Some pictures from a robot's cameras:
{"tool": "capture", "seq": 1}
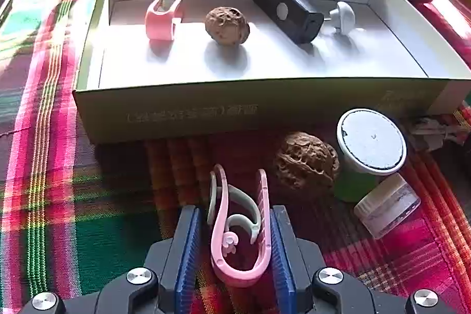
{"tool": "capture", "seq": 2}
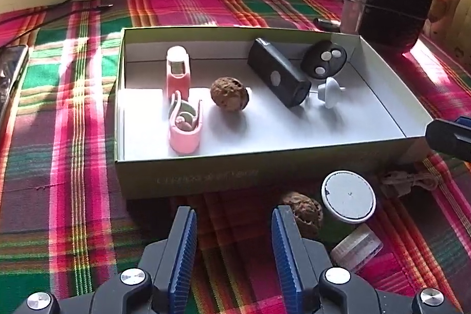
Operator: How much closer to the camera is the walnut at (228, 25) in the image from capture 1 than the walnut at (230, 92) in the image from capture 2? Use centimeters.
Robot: 4.2 cm
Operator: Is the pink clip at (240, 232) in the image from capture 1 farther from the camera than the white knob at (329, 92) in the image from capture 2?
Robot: No
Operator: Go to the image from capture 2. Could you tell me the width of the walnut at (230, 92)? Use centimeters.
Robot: Around 3.0 cm
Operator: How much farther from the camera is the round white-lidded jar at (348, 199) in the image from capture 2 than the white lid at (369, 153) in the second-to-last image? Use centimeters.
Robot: 4.3 cm
